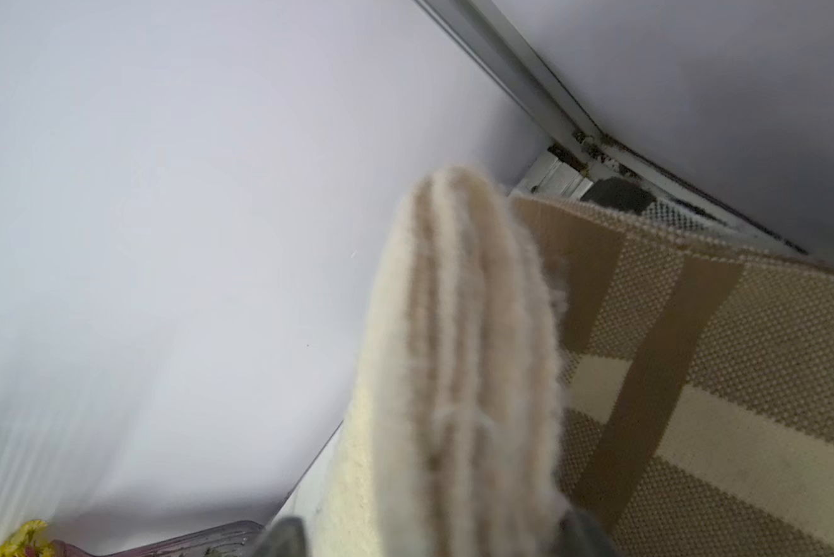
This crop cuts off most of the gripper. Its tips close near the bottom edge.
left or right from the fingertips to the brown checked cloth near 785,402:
right
